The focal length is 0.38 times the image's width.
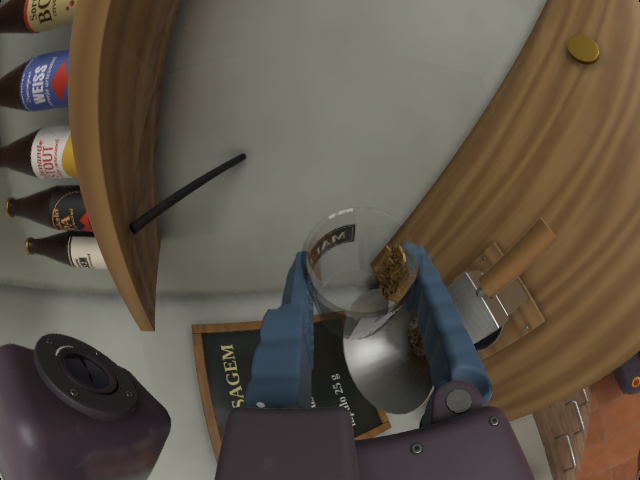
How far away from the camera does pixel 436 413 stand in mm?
66

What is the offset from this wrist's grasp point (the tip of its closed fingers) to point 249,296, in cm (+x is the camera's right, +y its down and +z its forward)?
(-20.2, 14.3, 47.7)

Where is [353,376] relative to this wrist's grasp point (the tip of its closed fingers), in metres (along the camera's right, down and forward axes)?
(0.057, 0.180, 0.116)

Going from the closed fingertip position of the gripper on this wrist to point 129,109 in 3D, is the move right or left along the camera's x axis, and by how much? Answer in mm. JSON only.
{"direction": "left", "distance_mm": 153}

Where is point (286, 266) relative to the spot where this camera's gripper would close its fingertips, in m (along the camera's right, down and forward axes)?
(-0.082, 0.046, 0.430)

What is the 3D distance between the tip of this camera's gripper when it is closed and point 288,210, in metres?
0.30

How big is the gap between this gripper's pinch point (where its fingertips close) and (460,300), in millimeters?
219

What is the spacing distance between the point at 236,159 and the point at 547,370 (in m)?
0.69

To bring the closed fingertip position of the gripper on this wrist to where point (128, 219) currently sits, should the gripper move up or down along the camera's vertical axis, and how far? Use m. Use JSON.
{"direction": "up", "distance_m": 0.045}

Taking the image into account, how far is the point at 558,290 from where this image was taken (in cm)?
28.1

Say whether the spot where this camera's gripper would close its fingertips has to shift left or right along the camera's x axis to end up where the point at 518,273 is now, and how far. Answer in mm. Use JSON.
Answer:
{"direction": "right", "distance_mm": 173}

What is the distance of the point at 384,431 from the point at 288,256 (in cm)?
56.5

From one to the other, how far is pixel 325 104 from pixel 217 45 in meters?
0.18

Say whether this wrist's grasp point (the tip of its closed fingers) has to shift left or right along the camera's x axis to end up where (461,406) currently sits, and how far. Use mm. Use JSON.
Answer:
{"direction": "right", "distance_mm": 61}

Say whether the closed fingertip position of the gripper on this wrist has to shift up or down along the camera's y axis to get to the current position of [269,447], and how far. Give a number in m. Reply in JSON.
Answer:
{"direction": "down", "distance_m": 0.022}

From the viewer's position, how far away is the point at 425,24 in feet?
0.80

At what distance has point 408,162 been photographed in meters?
0.48

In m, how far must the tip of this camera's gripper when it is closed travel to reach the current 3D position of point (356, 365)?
0.22

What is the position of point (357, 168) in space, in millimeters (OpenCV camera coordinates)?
(73, -140, 452)

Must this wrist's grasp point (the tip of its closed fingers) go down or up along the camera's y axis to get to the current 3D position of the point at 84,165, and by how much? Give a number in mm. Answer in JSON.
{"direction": "up", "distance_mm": 75}
